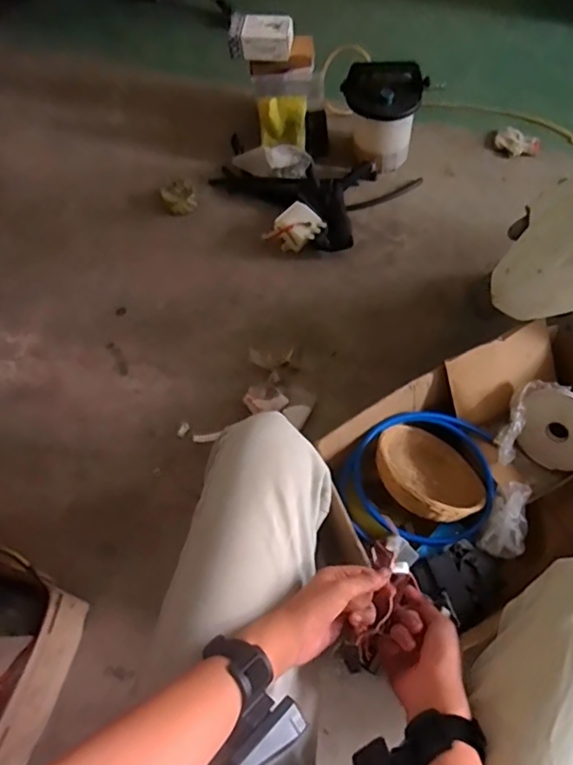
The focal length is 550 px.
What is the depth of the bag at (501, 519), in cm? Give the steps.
Edges: (525, 484), (495, 557)
True span ≈ 13.3 cm
Span in the image = √((525 - 495)² + (557 - 484)²) = 79 px
Distance = focal length × true span / span in the image = 550 × 13.3 / 79 = 92.6 cm
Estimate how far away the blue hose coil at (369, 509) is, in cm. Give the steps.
Edges: (335, 483), (495, 484)
True span ≈ 28.2 cm
Span in the image = √((495 - 335)² + (484 - 483)²) = 160 px
Distance = focal length × true span / span in the image = 550 × 28.2 / 160 = 96.9 cm
